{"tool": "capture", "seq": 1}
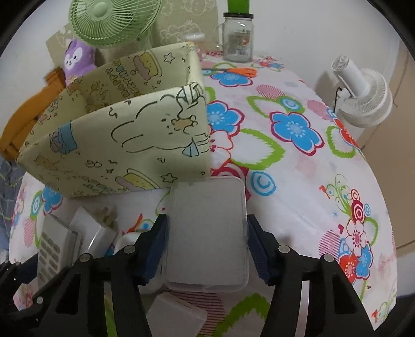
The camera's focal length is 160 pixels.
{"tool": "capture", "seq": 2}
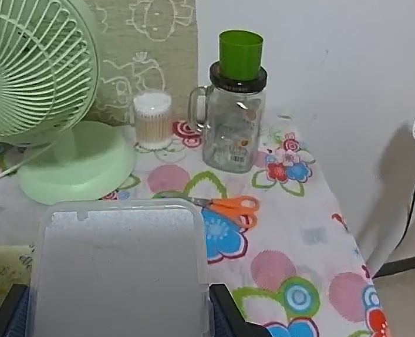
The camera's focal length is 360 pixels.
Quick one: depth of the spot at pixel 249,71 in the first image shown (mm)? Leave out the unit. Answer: 285
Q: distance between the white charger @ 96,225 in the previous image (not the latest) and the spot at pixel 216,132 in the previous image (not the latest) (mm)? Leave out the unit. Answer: 165
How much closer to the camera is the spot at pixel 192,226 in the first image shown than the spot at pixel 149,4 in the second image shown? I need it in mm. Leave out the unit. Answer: 367
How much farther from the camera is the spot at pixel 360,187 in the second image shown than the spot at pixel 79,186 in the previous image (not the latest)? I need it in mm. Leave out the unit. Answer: 708
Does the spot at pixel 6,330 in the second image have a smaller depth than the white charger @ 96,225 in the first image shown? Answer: Yes.
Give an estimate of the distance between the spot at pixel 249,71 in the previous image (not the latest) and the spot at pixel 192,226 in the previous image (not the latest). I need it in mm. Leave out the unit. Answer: 337
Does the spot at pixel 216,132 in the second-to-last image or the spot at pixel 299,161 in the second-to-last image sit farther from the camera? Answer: spot at pixel 216,132 in the second-to-last image
